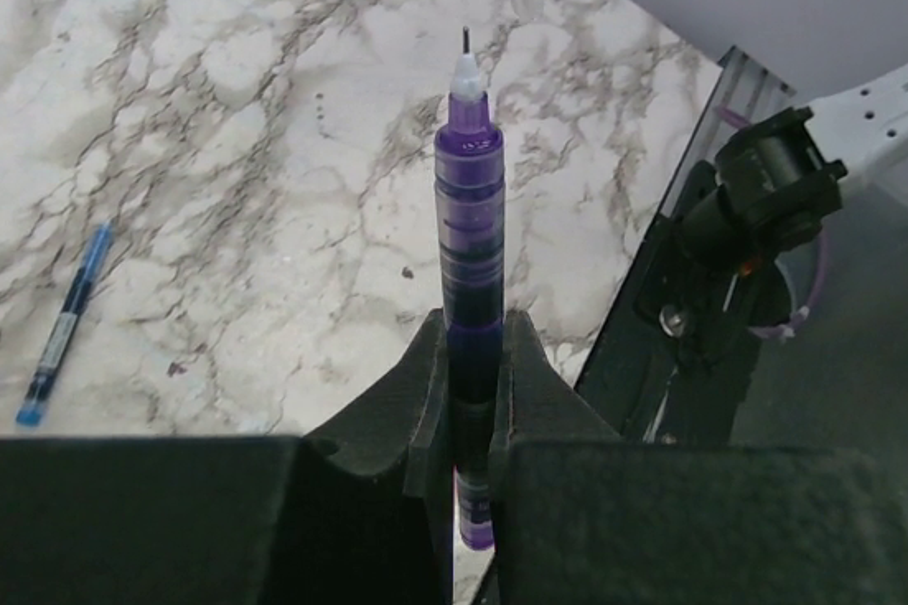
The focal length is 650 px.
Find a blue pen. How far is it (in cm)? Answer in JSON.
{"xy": [33, 408], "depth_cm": 31.5}
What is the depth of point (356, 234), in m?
0.442
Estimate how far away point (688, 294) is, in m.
0.529
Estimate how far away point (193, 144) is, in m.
0.425
